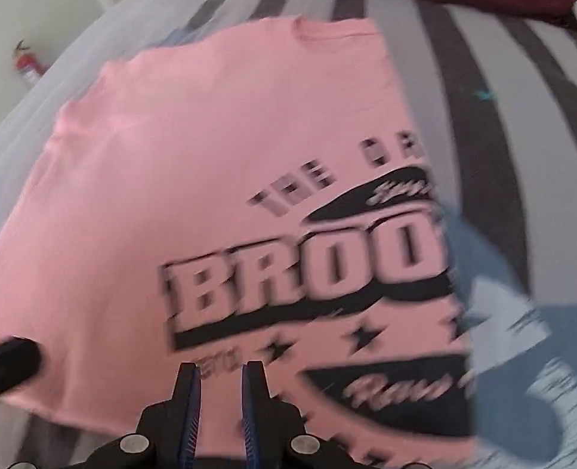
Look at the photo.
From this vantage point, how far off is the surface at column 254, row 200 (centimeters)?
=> 19.3 cm.
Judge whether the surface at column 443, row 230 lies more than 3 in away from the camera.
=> Yes.
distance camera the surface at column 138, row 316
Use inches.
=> 6.3 in.
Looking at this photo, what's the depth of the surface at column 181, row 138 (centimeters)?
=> 23.4 cm.
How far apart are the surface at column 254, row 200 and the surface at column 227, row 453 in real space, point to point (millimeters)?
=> 123 mm.
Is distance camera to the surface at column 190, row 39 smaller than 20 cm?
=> No.
